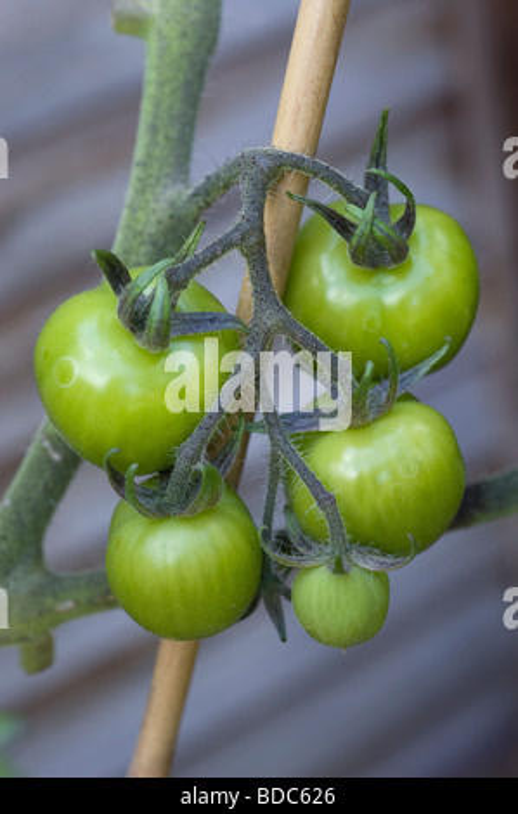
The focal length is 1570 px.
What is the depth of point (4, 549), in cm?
47.5
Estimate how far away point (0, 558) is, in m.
0.47
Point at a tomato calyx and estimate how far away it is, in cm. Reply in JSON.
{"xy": [371, 213], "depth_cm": 37.2}
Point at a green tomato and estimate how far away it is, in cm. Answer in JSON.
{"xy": [125, 380], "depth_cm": 36.4}
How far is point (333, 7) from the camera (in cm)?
39.0
